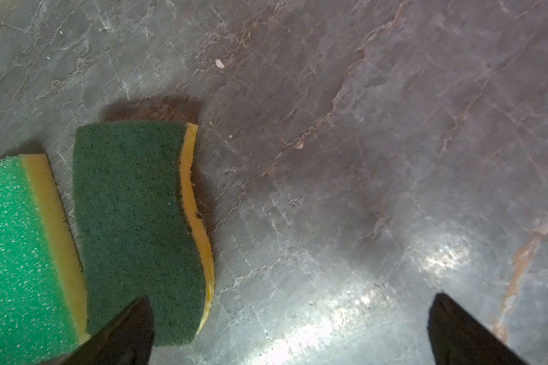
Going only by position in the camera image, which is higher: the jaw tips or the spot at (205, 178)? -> The spot at (205, 178) is higher in the camera image.
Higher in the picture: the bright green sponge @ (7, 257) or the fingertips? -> The bright green sponge @ (7, 257) is higher in the picture.
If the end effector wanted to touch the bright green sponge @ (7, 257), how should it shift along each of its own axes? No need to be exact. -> Measured from the fingertips in gripper coordinates, the bright green sponge @ (7, 257) lies 17 cm to the left, 4 cm down and 7 cm forward.
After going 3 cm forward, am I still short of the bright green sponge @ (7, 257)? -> Yes
